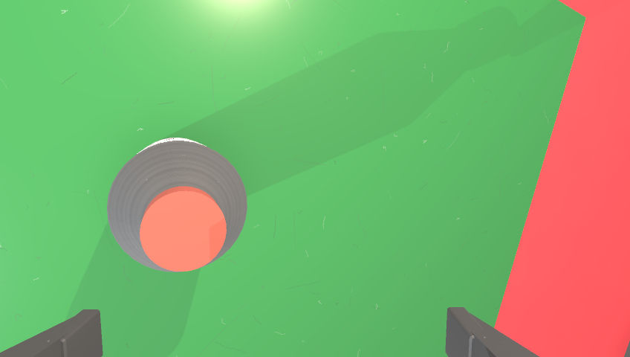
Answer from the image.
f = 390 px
What's the depth of the spot at (172, 301) in this frame?

29.7 cm

In this picture, how far from the camera is the bottle seen at (177, 212)?

14.2 cm

please estimate depth for the spot at (573, 283)

45.2 cm

depth of the spot at (325, 342)

34.7 cm

